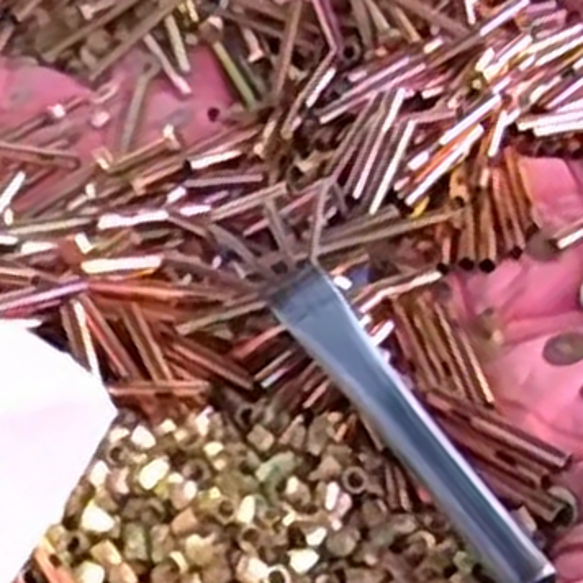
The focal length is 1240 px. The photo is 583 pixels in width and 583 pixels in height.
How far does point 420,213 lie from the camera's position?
2.491 ft

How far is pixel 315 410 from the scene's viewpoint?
25.33 inches

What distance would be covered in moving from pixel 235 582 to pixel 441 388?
0.515ft

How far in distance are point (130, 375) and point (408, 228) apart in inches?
7.18

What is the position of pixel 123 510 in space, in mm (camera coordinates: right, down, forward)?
(-79, 103, 589)

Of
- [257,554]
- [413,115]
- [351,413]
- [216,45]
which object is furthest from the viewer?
[216,45]

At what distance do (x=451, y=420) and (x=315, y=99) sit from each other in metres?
0.294

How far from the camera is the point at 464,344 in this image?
2.201 ft

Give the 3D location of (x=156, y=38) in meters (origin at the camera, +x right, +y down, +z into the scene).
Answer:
(-0.099, -0.187, 0.948)

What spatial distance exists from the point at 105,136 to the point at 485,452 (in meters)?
0.401

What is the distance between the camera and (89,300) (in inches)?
27.82

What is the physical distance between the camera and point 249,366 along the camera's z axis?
703 millimetres

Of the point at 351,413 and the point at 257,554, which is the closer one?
the point at 257,554

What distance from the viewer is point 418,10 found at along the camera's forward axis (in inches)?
33.56

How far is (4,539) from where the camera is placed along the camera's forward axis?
541mm

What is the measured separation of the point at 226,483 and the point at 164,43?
442mm

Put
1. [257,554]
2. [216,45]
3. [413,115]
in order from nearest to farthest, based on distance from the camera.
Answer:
[257,554], [413,115], [216,45]

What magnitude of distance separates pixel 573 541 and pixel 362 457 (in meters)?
0.114

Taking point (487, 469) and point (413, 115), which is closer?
point (487, 469)

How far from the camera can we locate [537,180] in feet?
2.500

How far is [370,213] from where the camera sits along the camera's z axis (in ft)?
2.440

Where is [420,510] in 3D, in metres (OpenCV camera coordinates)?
(0.061, 0.105, 0.586)
